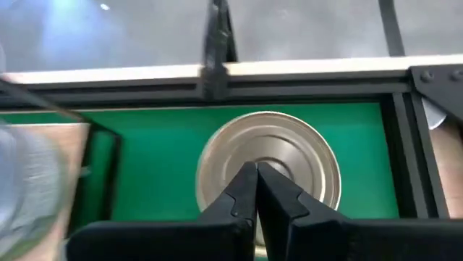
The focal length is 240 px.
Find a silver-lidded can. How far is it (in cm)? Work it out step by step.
Pixel: (269, 137)
Edges: (199, 161), (335, 160)
Size in the image = √((335 − 199)² + (161 − 160)²) = 136 px
True size ≈ 8.9 cm
Distance from the camera = focal length × true size ÷ size in the image = 240 × 8.9 ÷ 136 = 15.7 cm
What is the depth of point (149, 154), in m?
0.20
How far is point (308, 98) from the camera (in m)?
0.20
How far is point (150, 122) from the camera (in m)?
0.21
